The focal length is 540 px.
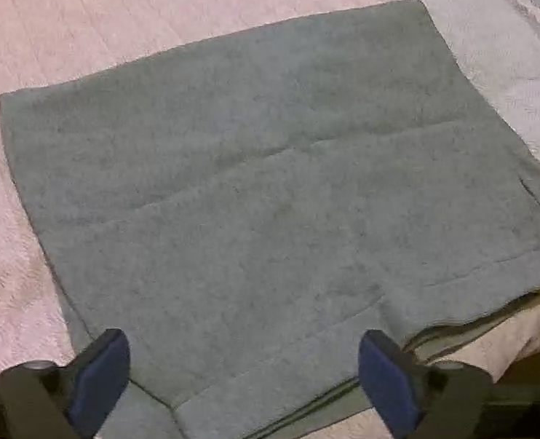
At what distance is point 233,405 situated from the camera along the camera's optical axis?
33.7 centimetres

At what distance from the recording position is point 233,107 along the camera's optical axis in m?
0.47

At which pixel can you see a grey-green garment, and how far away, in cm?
(260,198), 43.0 cm

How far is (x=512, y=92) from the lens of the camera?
1.907 ft

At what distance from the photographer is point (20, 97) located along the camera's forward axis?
436 millimetres

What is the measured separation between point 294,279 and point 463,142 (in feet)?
0.76

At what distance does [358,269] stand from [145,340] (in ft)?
0.55

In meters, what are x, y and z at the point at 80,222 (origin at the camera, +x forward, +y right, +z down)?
(0.376, -0.134, 0.002)

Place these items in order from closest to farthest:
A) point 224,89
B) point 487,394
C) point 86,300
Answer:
point 487,394 < point 86,300 < point 224,89

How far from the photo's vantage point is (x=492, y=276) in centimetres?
42.6

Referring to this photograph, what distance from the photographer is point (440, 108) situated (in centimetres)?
53.0

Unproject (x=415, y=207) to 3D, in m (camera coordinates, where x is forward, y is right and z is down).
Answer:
(0.456, 0.123, -0.010)

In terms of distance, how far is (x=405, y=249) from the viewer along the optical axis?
431mm

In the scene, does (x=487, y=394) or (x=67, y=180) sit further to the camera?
(x=67, y=180)

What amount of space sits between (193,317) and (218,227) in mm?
74

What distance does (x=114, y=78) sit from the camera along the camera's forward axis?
1.515 feet

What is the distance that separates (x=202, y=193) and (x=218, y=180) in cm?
1.8

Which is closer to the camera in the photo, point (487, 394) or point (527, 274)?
point (487, 394)
